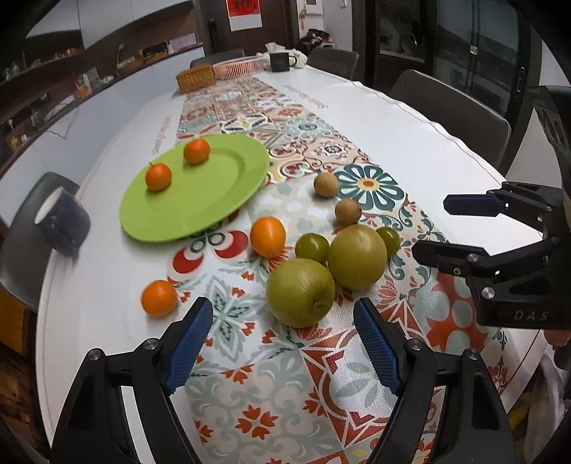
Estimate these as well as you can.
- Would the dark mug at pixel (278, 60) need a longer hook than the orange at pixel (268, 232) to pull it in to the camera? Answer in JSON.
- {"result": "yes"}
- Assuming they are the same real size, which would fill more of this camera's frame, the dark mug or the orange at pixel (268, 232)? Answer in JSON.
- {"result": "the orange"}
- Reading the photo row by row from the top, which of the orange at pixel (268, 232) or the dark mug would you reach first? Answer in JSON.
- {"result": "the dark mug"}
